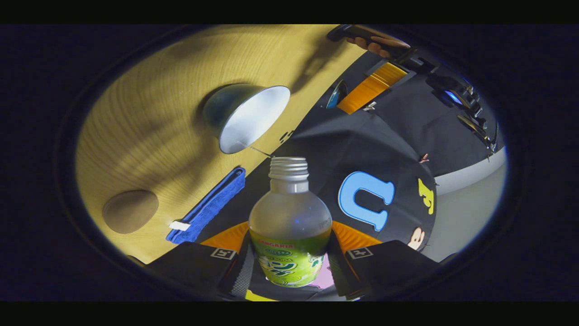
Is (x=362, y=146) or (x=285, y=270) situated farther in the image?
(x=362, y=146)

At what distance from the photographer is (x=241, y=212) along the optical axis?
1.519 ft

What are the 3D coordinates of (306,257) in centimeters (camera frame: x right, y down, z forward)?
(1.2, 7.5, 8.4)

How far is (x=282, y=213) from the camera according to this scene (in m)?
0.083

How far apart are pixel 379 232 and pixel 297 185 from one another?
2.060 ft

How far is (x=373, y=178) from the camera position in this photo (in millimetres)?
542

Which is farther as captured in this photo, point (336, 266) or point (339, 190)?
point (339, 190)

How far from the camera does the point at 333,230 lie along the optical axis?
0.101 m

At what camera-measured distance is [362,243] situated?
0.078 metres

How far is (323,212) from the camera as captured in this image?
0.093m

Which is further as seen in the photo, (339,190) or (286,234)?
(339,190)

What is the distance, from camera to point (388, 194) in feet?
1.690

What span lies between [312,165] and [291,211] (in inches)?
20.26

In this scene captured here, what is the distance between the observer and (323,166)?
0.588 meters

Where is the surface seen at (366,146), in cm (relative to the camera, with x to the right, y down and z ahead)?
(34.1, -10.7, 57.9)

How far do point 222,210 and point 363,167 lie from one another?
59.4 cm

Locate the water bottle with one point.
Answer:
(289, 226)

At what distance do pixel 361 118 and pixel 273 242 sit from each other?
710 mm
